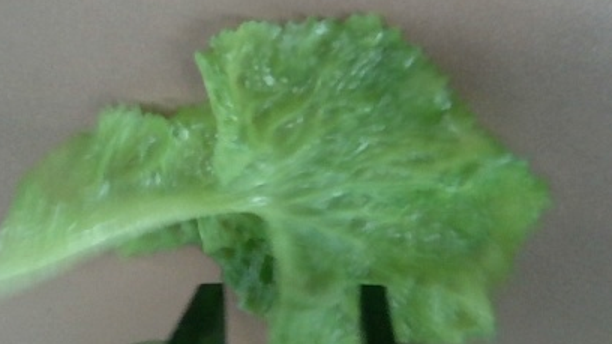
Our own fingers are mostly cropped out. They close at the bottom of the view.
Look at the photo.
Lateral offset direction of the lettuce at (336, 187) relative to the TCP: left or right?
The answer is right.

